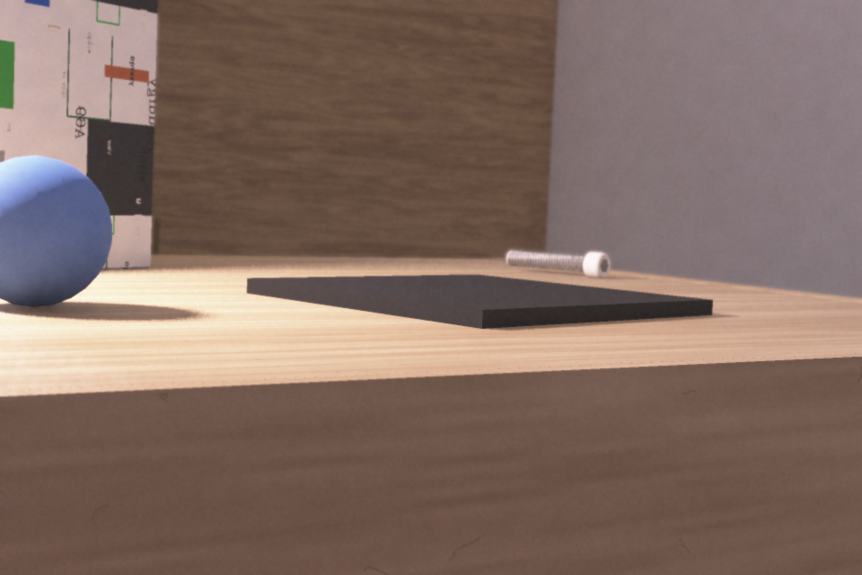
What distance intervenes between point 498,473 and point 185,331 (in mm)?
69

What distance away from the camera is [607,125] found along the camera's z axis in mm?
4182

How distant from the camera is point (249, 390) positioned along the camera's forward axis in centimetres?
17.4

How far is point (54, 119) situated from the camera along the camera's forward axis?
14.12 inches

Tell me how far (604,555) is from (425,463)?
0.041 meters

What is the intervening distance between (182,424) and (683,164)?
151.45 inches

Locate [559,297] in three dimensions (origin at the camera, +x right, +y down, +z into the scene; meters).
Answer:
(0.031, 0.002, 0.302)

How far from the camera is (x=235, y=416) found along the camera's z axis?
0.569 ft

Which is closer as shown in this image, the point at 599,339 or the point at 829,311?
the point at 599,339

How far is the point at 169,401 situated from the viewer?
0.551 ft

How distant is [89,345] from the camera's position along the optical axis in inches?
8.18

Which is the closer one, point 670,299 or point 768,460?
point 768,460

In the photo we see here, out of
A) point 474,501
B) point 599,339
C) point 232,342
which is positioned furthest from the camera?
point 599,339

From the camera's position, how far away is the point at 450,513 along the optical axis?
19.4 centimetres

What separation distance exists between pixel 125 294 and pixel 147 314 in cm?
4.6

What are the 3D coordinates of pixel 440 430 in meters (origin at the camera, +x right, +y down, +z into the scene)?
(0.001, 0.022, 0.192)

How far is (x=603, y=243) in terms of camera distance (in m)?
4.199
